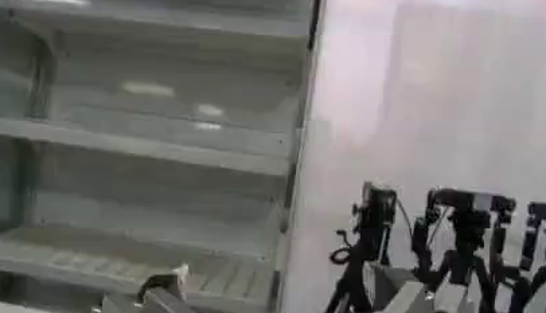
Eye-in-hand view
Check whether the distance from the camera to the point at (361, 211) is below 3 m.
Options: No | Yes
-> Yes
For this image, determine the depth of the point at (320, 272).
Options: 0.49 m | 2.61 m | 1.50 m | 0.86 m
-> 1.50 m
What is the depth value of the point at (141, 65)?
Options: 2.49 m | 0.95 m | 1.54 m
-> 1.54 m
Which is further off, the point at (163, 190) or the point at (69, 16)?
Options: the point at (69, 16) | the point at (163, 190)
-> the point at (163, 190)
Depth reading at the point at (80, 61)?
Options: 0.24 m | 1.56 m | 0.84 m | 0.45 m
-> 1.56 m
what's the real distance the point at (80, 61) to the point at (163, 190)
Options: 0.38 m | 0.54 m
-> 0.54 m
